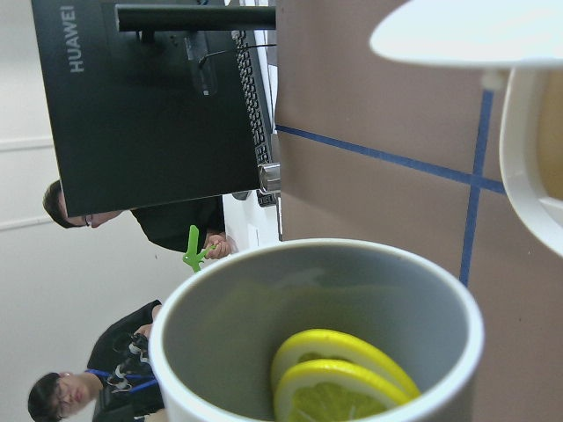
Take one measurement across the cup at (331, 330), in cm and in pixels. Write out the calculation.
Real size ~ 10.2 cm
Edge pixels: (152, 330), (483, 330)
Size in the image = 483 - 152 = 331 px
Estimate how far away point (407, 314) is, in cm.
14.9
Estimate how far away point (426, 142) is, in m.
0.41
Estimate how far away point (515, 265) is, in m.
0.34
